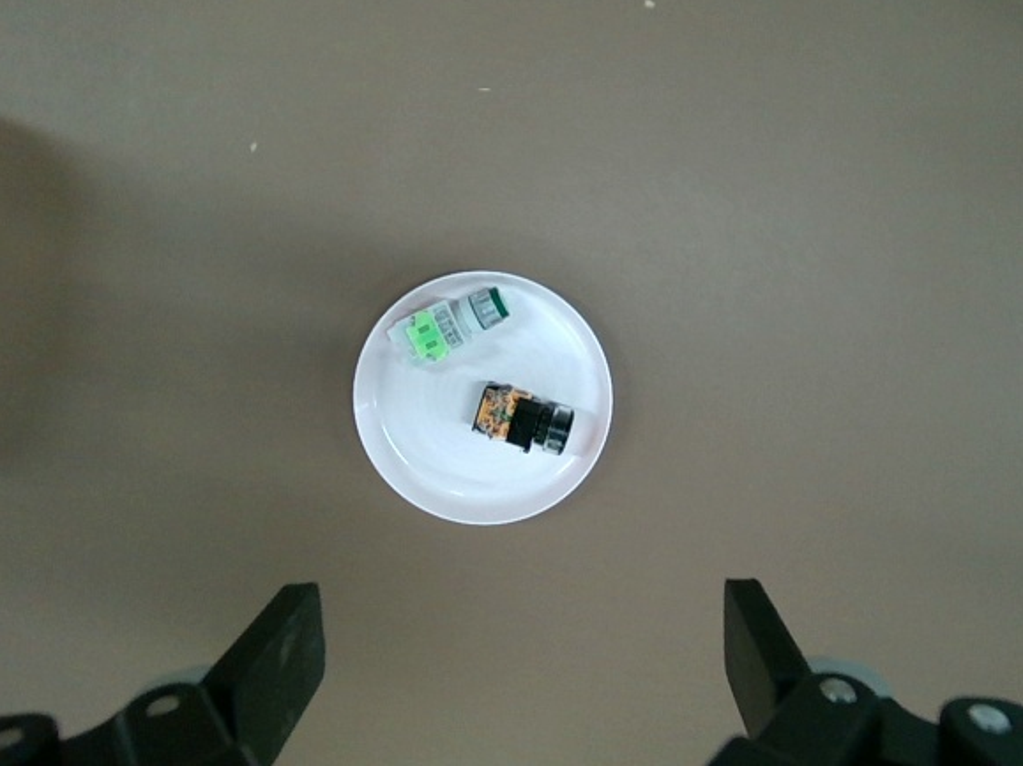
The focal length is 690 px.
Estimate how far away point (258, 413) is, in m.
0.50
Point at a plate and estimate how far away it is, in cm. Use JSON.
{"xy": [416, 408], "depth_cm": 50.1}
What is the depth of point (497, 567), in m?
0.52
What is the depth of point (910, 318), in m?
0.50
